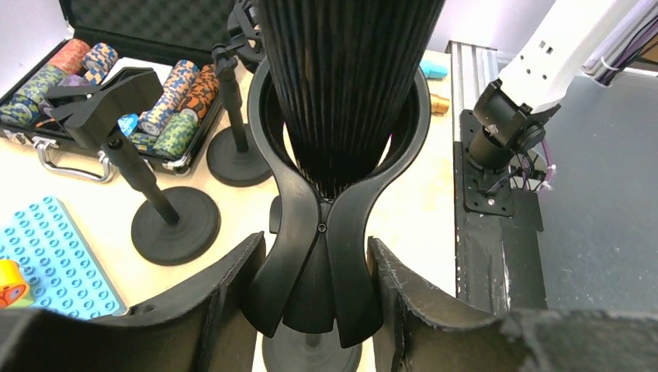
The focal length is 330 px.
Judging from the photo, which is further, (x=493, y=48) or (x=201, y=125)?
(x=493, y=48)

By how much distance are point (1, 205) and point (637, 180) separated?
930 millimetres

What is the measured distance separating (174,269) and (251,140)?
8.17 inches

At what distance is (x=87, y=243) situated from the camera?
1.350 ft

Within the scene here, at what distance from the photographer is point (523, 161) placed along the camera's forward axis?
0.52 meters

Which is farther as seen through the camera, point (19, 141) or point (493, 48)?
point (493, 48)

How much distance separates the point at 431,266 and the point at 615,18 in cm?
32.2

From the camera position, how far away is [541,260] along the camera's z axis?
0.44m

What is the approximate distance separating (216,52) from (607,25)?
38.5cm

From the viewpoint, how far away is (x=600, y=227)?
0.48 meters

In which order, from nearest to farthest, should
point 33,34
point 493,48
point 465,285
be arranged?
1. point 465,285
2. point 33,34
3. point 493,48

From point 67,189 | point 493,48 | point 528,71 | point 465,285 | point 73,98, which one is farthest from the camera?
point 493,48

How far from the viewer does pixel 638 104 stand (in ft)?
2.05

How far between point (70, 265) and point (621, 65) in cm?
93.0

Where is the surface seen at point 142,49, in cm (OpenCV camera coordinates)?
(-32.7, -23.8, 56.3)

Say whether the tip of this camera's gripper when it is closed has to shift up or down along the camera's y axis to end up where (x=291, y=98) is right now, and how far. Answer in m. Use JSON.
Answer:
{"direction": "up", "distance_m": 0.050}

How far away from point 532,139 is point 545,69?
3.42 inches

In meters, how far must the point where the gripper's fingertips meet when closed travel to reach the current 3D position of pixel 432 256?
0.34

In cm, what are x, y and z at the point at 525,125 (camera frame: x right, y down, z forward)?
(23.1, -7.7, 40.0)

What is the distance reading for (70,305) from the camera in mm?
362

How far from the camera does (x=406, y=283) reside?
0.10 m

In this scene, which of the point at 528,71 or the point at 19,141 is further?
the point at 19,141

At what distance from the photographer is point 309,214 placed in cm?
10.8

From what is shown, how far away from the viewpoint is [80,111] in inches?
9.61

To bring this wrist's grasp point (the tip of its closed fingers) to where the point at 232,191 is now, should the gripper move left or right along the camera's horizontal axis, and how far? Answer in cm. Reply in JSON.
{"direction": "left", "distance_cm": 13.6}

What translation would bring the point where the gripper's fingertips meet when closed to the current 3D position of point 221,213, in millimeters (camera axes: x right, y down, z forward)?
(-146, 9, 306)

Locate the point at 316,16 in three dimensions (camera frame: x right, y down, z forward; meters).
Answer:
(-0.004, -0.037, 0.071)
